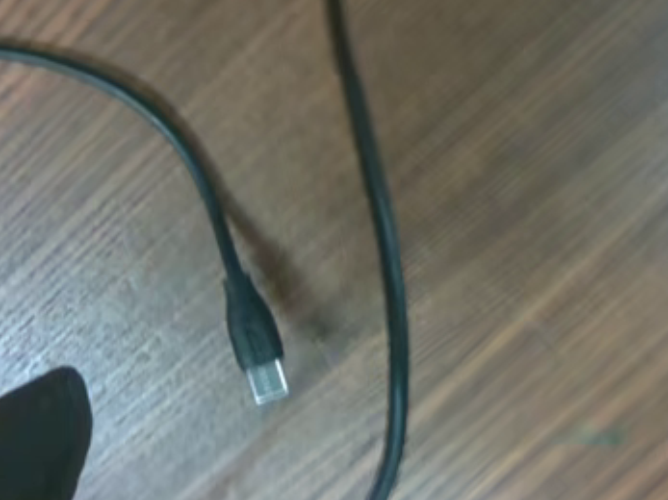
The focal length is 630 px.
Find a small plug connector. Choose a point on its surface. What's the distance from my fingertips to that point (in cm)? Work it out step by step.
Where the fingertips would meet: at (393, 402), depth ≈ 9.5 cm
Small plug connector: at (249, 316), depth ≈ 14.5 cm
Forward = object depth − fingertip depth = 14.5 − 9.5 = 5.0 cm
Right of the fingertips ≈ -3.4 cm
Down from the fingertips ≈ -0.2 cm
Total distance = √(forward² + right² + down²) = √(5.0² + (-3.4)² + (-0.2)²) = 6.0 cm
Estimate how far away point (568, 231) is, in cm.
14.9
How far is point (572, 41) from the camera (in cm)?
14.4
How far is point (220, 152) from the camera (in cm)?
14.8
